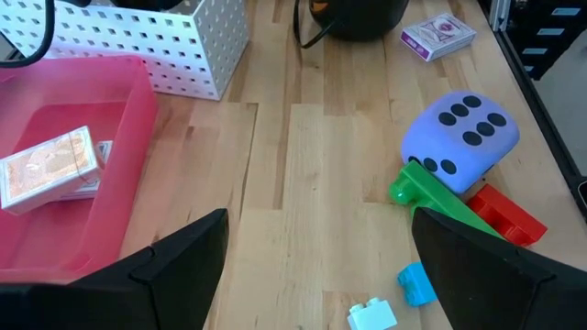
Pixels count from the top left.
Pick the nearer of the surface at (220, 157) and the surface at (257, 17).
the surface at (220, 157)
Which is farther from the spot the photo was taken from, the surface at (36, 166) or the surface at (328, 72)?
the surface at (328, 72)
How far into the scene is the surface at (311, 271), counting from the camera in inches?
approx. 11.3 inches
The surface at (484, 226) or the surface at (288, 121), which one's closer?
the surface at (484, 226)
